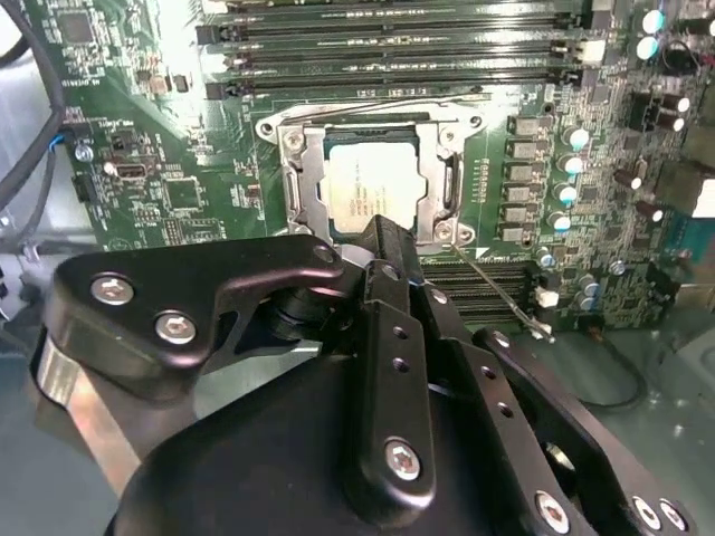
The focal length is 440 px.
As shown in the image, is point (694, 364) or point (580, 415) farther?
point (694, 364)

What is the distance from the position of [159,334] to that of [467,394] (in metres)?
0.058

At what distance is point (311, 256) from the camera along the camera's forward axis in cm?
10.9

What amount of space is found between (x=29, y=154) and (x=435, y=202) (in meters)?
0.173

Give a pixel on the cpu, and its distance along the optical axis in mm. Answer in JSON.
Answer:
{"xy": [374, 184], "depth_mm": 207}

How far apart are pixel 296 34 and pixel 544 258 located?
0.159 m

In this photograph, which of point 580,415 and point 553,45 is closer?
point 580,415

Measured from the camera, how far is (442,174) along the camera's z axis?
0.206 m

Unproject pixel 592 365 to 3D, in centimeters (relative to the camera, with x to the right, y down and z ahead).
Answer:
(12.6, 5.3, 23.3)

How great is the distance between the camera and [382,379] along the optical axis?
77 millimetres

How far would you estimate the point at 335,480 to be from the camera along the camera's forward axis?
63 millimetres

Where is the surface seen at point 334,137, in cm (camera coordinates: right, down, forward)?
(-1.0, -5.8, 20.0)

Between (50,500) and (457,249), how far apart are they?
20.9 cm

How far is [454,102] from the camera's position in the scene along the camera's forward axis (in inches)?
7.75

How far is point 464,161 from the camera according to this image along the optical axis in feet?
0.688

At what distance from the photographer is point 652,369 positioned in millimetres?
218

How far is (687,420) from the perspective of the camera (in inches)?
7.60

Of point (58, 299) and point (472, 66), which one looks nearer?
point (58, 299)
